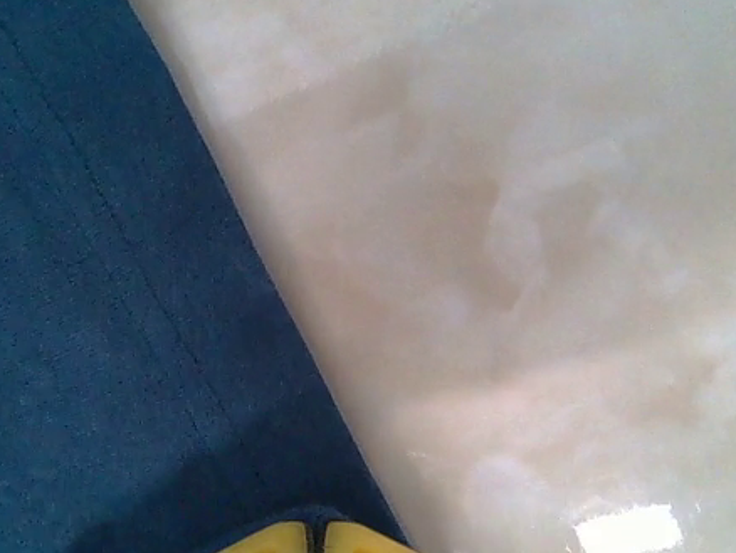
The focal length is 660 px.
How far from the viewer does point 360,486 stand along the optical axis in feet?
0.36

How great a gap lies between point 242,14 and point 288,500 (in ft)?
0.26

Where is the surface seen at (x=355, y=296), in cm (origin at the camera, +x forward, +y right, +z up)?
(10.8, -0.2, -0.3)

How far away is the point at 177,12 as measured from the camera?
0.329 ft

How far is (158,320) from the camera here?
10.6cm

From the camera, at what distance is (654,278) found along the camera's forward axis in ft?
0.34

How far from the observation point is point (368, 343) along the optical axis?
11.0 cm

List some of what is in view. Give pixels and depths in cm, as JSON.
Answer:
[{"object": "stitched hem", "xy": [281, 407], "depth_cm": 10.8}]

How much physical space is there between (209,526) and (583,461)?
0.212 ft

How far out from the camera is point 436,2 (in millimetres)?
98

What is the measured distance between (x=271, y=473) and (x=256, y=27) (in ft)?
0.23

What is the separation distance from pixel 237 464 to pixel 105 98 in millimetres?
63

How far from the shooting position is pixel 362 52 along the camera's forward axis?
10.0 centimetres

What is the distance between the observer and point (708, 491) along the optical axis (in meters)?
0.11

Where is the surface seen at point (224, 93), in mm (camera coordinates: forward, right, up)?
(102, -22, 28)
